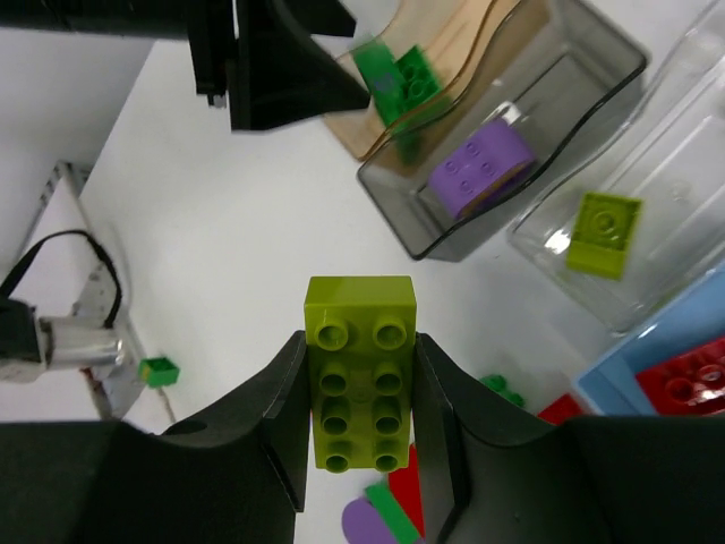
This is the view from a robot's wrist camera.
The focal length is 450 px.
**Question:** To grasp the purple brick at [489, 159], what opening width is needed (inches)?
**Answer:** 1.4 in

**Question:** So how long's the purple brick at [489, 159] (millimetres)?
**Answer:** 60 mm

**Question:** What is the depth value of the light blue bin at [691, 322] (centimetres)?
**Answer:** 24.5 cm

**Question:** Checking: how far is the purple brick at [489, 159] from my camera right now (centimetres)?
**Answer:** 26.7 cm

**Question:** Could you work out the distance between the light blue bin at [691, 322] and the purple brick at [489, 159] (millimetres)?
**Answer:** 145 mm

